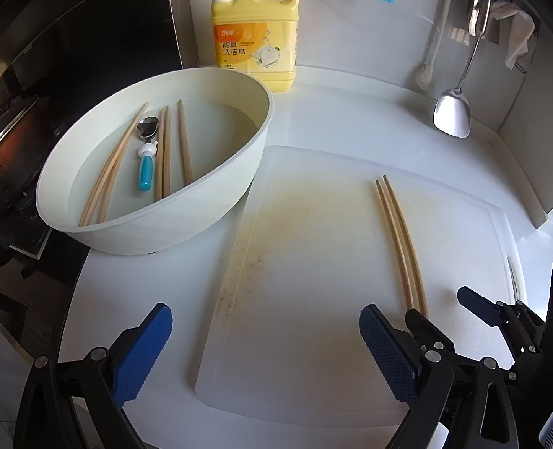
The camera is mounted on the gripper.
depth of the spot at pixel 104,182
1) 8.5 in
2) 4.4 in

1)

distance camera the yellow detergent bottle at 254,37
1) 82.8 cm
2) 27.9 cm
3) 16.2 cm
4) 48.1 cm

2)

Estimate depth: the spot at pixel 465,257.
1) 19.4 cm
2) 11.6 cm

1)

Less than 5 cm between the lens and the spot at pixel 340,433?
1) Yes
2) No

2)

